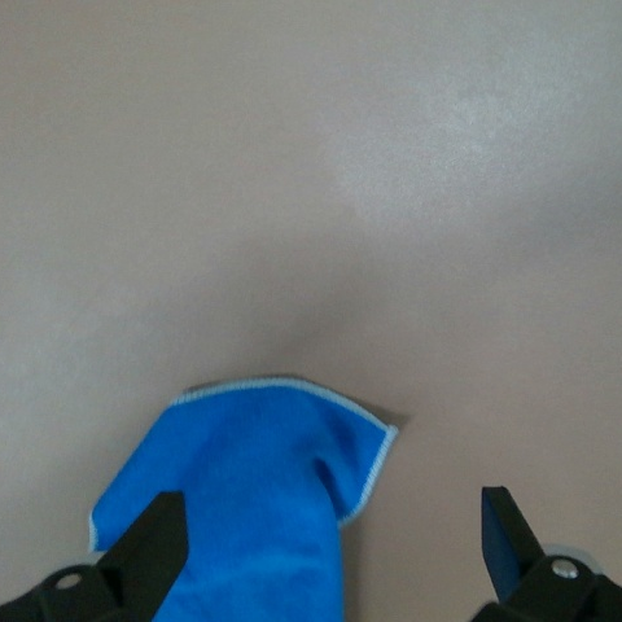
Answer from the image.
Prompt: The cloth located at <244, 500>: how far in front of the fingers, along the direction the hand points?
Response: 6.8 inches

Prompt: Give the up/down error between the gripper's forward axis and the cloth located at <244, 500>, measured in the wrist camera view.
Response: down: 3.5 inches

Prompt: Would a move to the left bring the gripper in line with the cloth located at <244, 500>? Write 1 for yes and 0 for no.
Response: 1

